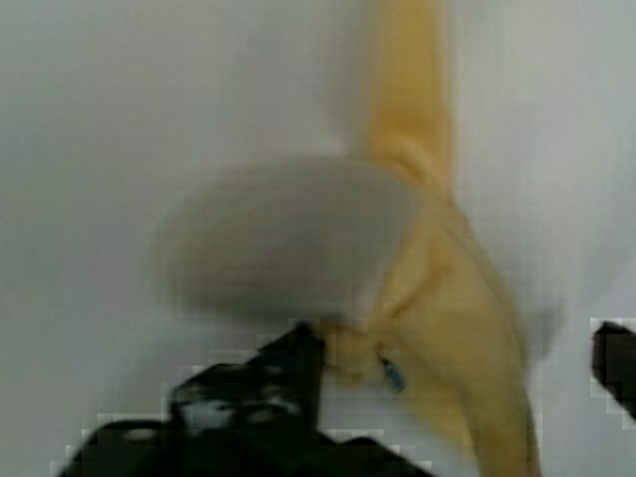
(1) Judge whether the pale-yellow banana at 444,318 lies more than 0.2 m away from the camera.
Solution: No.
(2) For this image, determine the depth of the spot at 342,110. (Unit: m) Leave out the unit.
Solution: 0.164
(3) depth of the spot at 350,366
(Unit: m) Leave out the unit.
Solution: 0.166
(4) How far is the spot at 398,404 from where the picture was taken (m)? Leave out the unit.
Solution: 0.168
